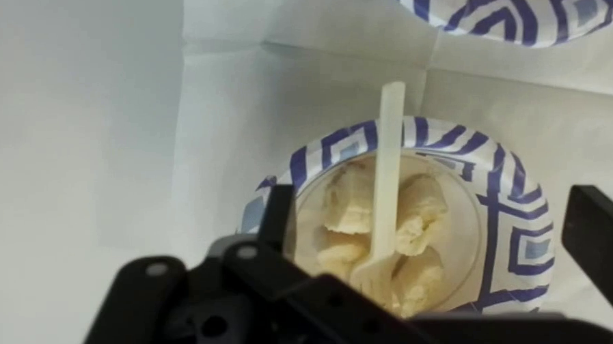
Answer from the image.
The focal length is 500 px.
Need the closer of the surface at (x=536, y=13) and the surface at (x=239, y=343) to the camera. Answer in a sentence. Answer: In the depth comparison of the surface at (x=536, y=13) and the surface at (x=239, y=343), the closer one is the surface at (x=239, y=343).
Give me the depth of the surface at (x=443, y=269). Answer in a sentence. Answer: The distance between the lens and the surface at (x=443, y=269) is 26.3 centimeters.
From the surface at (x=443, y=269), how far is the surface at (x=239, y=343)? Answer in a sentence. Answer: The distance from the surface at (x=443, y=269) to the surface at (x=239, y=343) is 16.9 centimeters.
